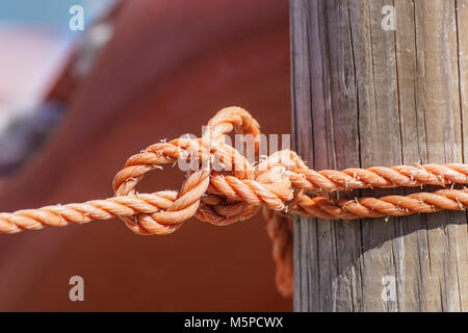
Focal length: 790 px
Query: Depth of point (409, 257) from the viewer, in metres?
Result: roughly 0.570 metres
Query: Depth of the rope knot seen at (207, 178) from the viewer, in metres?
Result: roughly 0.554 metres
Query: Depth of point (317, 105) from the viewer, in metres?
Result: roughly 0.602 metres
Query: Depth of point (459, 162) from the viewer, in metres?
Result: roughly 0.569 metres
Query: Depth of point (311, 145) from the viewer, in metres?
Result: roughly 0.610 metres
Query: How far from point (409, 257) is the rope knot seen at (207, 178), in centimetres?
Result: roughly 15.7 centimetres
